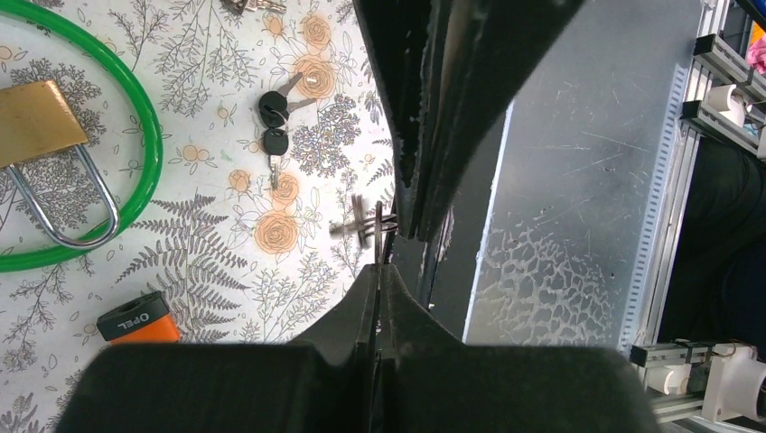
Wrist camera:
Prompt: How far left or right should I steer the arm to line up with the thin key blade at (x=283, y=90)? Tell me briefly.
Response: 88 mm left, roughly.

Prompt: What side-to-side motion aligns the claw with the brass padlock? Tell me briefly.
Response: Close to 228 mm left.

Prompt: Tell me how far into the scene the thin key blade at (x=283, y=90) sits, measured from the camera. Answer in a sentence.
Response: It's 342 mm away.

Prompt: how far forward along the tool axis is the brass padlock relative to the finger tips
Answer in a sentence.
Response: The brass padlock is 131 mm ahead.

